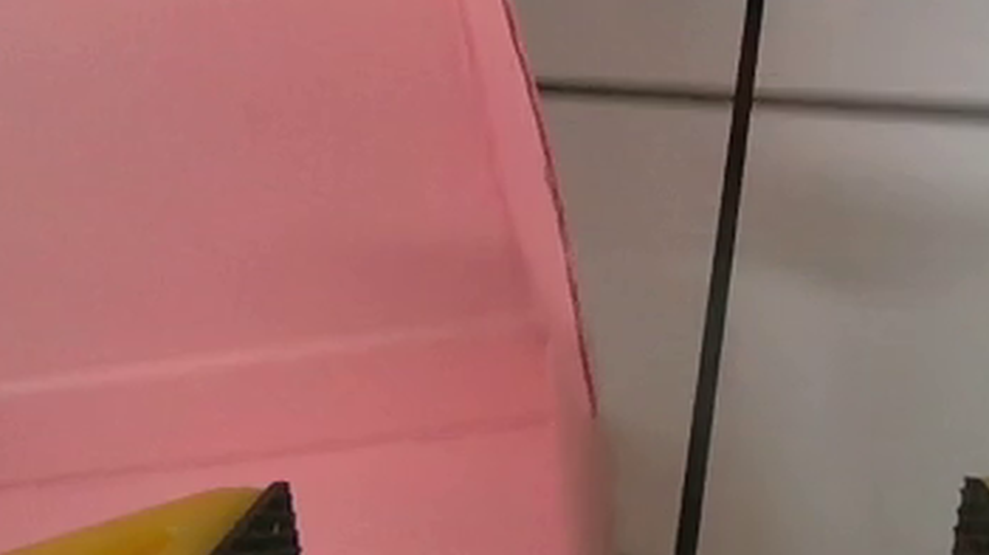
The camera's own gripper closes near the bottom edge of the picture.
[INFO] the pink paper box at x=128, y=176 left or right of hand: left
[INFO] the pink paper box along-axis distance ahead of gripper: 68 mm
